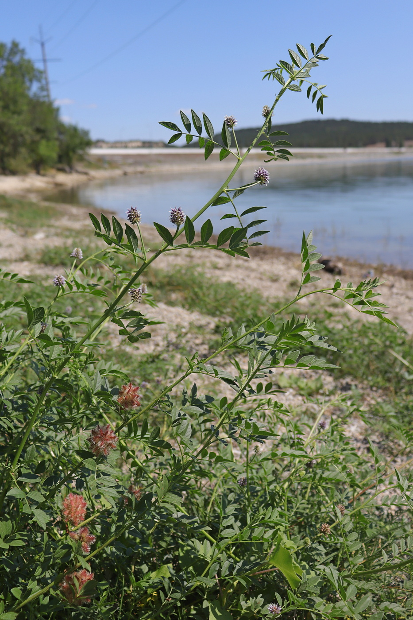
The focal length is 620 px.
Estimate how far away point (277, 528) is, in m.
0.607
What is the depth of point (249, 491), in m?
0.750
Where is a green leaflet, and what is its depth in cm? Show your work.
Location: (286, 564)
Endpoints: (278, 534), (298, 587)
Span in pixels = sqrt((298 - 278)^2 + (587 - 534)^2) = 57 px
Physical span ≈ 5.0 cm
Distance from the camera = focal length * physical span / span in pixels = 620 * 5.0 / 57 = 54.4 cm
